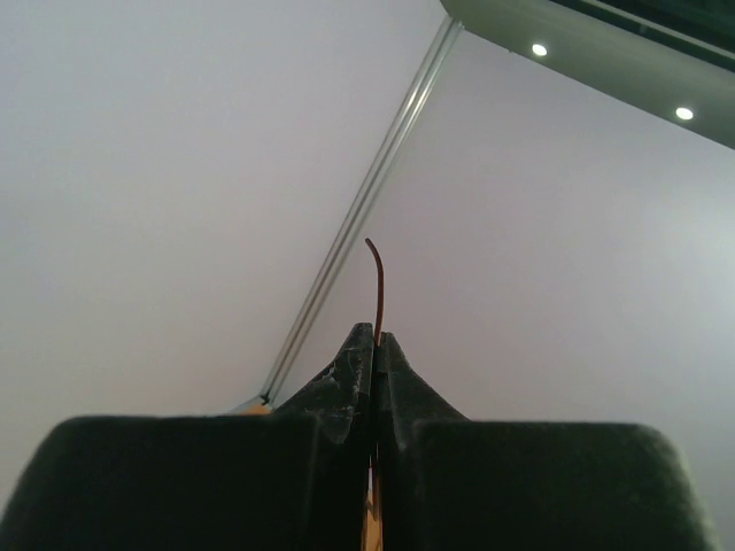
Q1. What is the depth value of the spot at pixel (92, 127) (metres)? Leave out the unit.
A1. 0.411

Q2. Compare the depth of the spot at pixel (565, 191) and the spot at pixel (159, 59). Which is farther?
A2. spot at pixel (565, 191)

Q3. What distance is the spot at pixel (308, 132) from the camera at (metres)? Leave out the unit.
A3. 0.715

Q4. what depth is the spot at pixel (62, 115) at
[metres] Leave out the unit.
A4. 0.382

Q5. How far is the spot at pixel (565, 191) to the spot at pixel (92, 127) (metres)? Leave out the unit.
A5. 0.764

